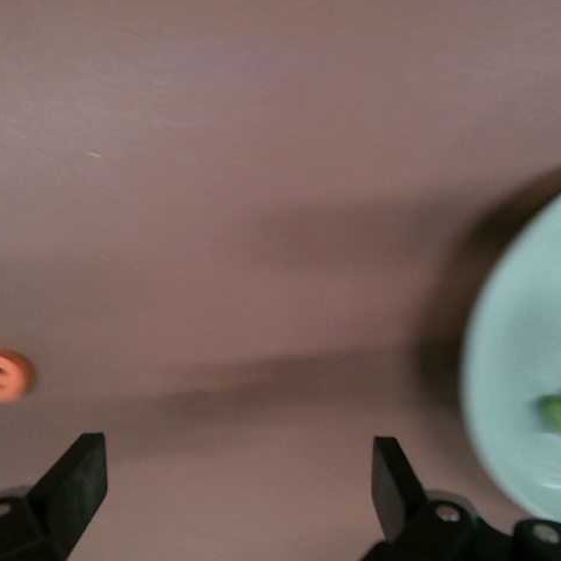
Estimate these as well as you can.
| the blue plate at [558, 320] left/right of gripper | Right |
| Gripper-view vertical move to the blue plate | Up |
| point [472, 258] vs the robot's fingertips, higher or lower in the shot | Higher |
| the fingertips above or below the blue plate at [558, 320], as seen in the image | Below |
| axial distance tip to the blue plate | 5.8 centimeters |
